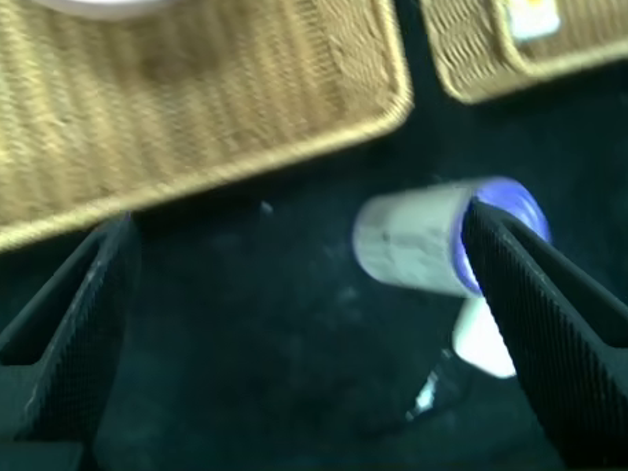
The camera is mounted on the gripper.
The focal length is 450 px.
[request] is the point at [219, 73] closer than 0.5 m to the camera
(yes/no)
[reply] Yes.
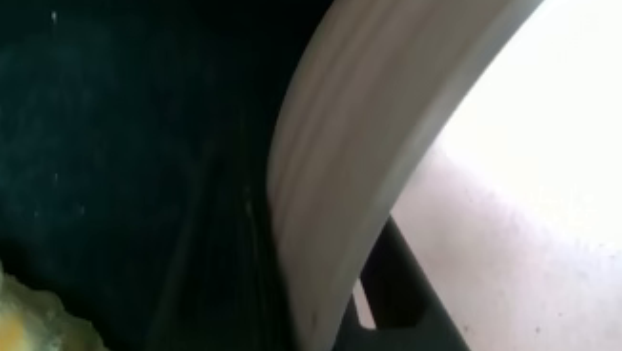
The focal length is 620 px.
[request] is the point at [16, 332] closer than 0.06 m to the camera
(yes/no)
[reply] No.
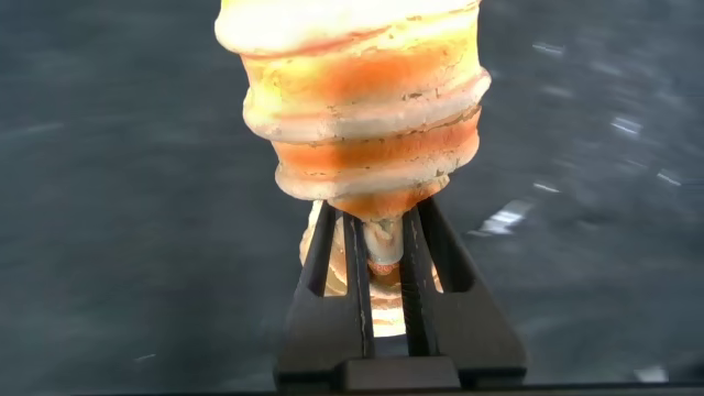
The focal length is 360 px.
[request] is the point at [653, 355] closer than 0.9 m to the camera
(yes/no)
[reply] Yes.
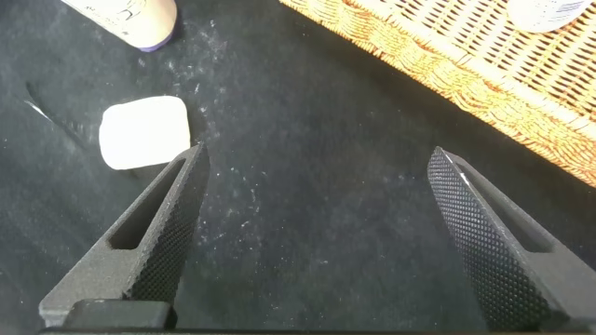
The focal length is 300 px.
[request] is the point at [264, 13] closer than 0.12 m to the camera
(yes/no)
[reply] No.
